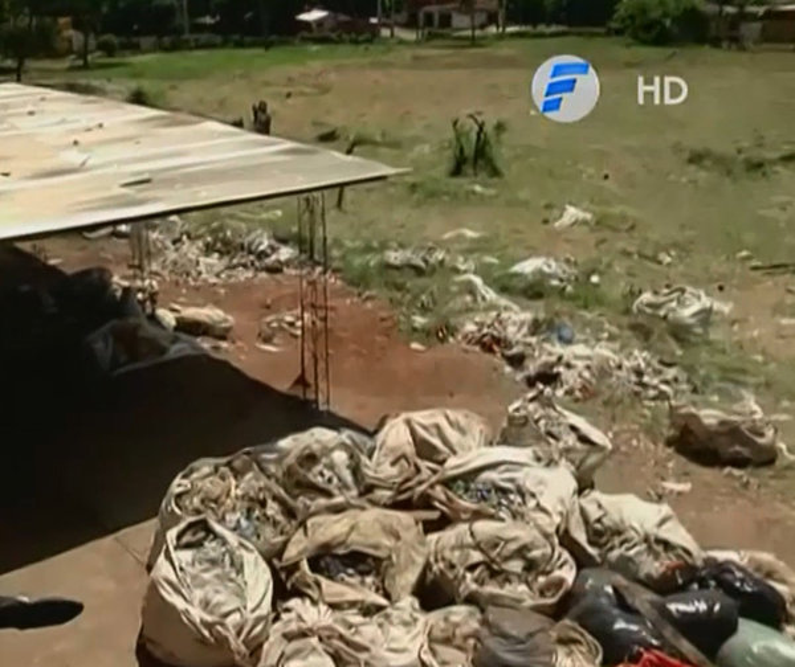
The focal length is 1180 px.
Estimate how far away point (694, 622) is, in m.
4.129
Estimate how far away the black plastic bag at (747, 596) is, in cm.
432.4
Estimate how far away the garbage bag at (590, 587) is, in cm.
432.8
